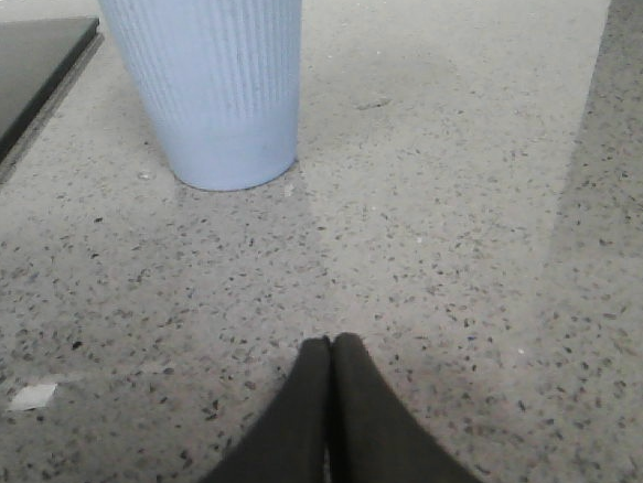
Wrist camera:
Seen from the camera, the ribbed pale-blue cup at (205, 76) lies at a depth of 19.0 cm.
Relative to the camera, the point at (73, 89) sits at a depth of 32.3 cm.
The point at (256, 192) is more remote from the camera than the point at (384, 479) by 16.0 cm.
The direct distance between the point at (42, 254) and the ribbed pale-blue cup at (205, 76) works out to 8.9 cm.
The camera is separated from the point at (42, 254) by 20.3 cm.
